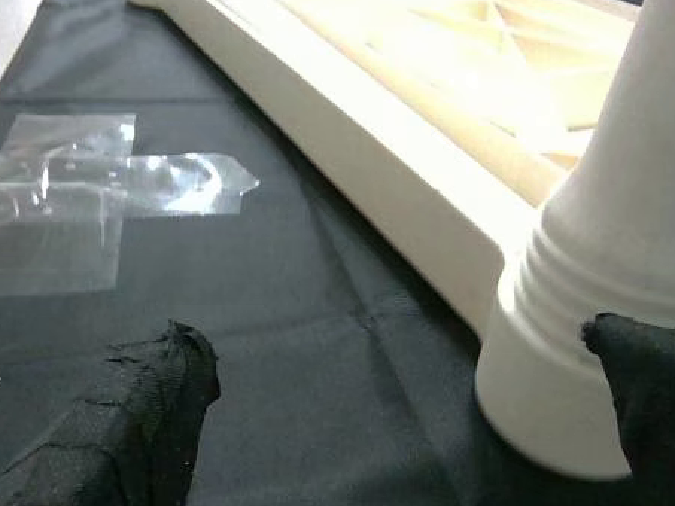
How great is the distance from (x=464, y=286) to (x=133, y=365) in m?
0.128

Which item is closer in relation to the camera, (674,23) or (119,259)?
(674,23)

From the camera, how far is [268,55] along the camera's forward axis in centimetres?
30.3

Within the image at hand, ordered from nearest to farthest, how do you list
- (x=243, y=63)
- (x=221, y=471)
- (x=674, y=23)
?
(x=674, y=23) < (x=221, y=471) < (x=243, y=63)

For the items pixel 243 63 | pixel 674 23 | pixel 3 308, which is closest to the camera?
pixel 674 23

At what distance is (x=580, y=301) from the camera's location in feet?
0.422

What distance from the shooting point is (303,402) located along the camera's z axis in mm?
166

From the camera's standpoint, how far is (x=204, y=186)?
26.2 centimetres

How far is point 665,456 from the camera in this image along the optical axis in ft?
0.252

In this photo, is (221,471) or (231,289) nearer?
(221,471)

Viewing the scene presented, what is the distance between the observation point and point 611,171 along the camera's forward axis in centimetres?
12.1

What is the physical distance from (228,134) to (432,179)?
142 mm

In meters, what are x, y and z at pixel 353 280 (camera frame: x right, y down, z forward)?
(0.006, 0.010, 0.215)

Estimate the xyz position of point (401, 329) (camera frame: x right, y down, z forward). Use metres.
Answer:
(0.021, 0.025, 0.195)

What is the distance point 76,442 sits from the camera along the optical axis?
66 millimetres

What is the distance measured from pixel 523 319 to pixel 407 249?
0.084 metres

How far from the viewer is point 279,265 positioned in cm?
22.0

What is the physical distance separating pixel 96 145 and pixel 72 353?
14.1 centimetres

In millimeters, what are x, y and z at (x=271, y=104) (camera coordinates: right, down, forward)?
(-34, -75, 313)

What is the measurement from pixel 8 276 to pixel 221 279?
2.75 inches

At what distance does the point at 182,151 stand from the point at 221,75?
0.109 metres

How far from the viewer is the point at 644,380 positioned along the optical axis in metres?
0.084

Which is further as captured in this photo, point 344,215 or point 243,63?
point 243,63
